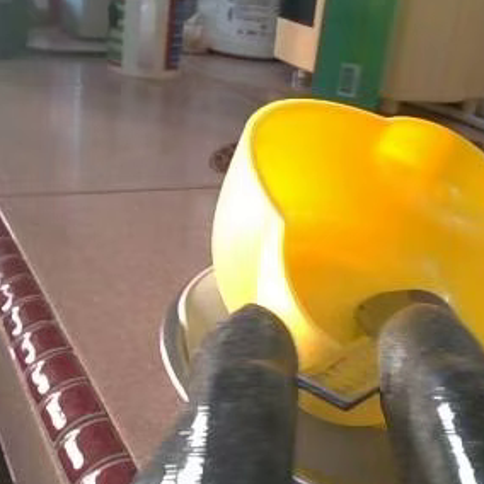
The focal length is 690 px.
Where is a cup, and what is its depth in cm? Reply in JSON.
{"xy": [145, 2], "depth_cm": 65.4}
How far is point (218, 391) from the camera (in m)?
0.075
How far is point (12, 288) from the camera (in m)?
0.274
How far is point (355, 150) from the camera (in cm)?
24.3
